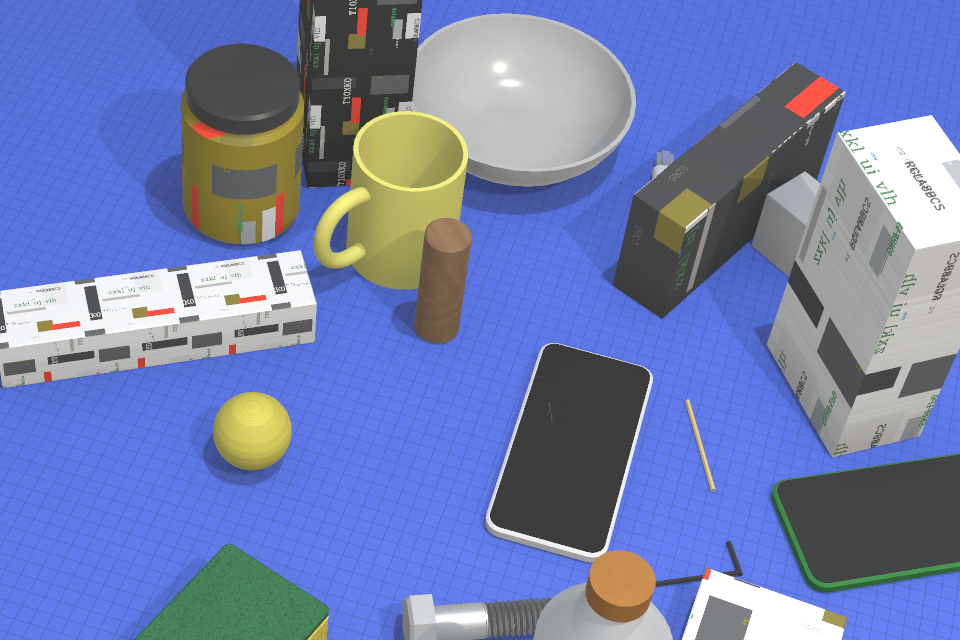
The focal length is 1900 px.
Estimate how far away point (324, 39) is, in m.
1.146
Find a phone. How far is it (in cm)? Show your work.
Location: (570, 453)
Edge pixels: (512, 436), (628, 467)
Apparent span = sqrt((628 - 512)**2 + (467 - 436)**2) = 120 px
Real span ~ 7.0 cm
Distance = focal length * real span / apparent span = 1900 * 7.0 / 120 = 110.8 cm
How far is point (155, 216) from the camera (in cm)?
121.0
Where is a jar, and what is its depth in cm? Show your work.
Location: (241, 143)
Edge pixels: (242, 44), (242, 243)
Apparent span = 243 - 44 = 199 px
Real span ~ 12.4 cm
Distance = focal length * real span / apparent span = 1900 * 12.4 / 199 = 118.4 cm
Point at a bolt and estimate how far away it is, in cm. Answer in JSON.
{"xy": [469, 619], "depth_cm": 100.9}
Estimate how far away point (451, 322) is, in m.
1.152
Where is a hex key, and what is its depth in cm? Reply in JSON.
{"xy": [700, 577], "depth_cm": 106.7}
